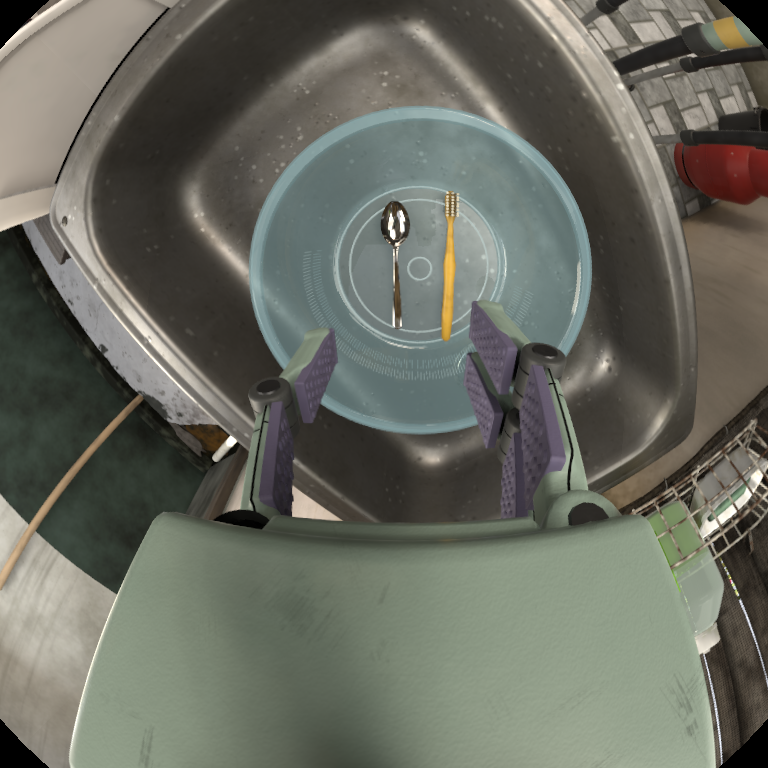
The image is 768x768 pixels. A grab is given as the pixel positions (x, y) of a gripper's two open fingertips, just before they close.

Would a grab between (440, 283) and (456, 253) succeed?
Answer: No

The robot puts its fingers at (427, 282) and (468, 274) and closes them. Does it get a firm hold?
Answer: Yes

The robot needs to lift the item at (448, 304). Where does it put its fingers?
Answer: [[432, 267], [464, 268]]

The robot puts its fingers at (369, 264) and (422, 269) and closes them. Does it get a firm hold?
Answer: Yes

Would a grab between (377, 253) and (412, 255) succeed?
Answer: Yes

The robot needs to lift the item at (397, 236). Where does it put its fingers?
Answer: [[382, 266], [409, 267]]

